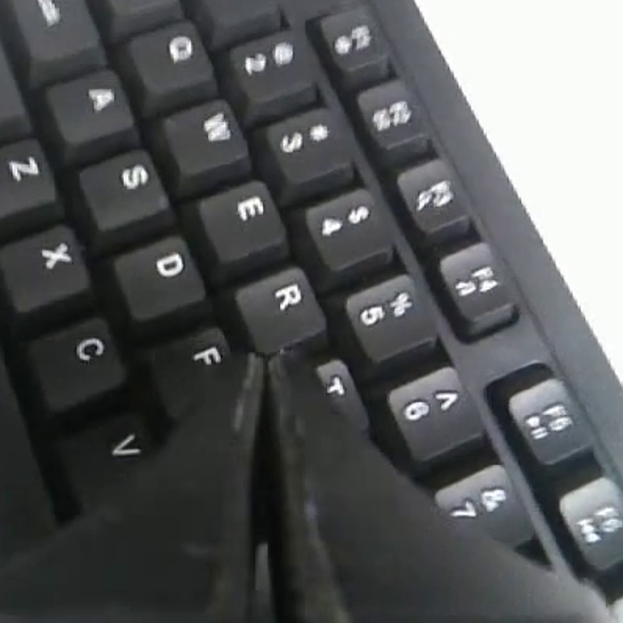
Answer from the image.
* **TCP aim correction toward the keyboard located at (x=79, y=154):** 3.5 centimetres left, then 3.5 centimetres up
* **approach-axis distance from the jaw tips to the keyboard located at (x=79, y=154):** 4.7 centimetres
